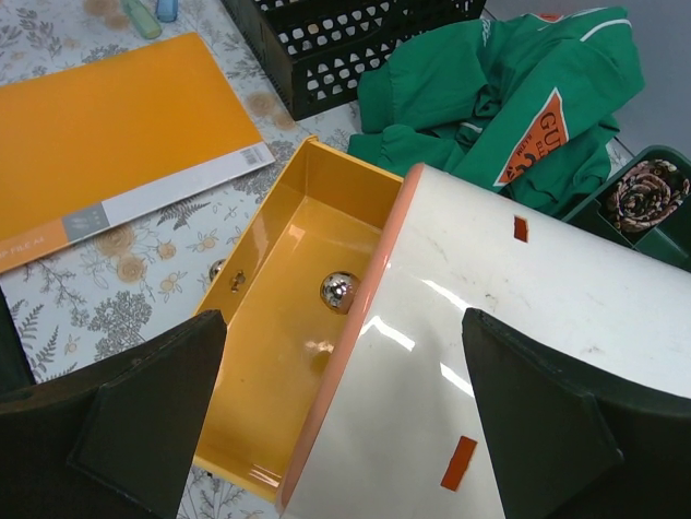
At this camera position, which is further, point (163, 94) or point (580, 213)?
point (163, 94)

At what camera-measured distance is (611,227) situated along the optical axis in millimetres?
419

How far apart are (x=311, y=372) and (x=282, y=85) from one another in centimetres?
35.7

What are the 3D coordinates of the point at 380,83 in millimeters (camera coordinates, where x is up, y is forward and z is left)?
(201, 493, -40)

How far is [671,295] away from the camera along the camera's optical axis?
0.663ft

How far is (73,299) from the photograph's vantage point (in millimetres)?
422

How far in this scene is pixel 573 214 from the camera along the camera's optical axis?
1.333 ft

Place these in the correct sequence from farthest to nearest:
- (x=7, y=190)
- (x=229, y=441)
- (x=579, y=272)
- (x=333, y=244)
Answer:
(x=7, y=190)
(x=333, y=244)
(x=229, y=441)
(x=579, y=272)

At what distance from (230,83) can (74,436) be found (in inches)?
21.65

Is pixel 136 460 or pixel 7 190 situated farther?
pixel 7 190

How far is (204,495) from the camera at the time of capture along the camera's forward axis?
363mm

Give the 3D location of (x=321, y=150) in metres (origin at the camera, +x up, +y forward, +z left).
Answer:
(0.078, 0.308, 0.017)

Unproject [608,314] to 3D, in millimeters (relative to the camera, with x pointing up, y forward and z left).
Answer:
(-24, 188, -117)

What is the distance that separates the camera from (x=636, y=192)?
0.463 m

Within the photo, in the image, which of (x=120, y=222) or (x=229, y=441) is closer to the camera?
(x=229, y=441)

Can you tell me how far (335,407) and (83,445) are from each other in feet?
0.370

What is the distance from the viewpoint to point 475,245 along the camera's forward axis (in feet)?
0.646

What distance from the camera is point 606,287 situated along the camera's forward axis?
196mm

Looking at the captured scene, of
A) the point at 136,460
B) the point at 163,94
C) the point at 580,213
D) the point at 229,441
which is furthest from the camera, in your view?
the point at 163,94

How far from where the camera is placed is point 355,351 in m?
0.174

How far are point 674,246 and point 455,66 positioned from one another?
1.063 ft

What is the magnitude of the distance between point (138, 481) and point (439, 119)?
0.482 m

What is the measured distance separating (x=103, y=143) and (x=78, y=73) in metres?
0.122
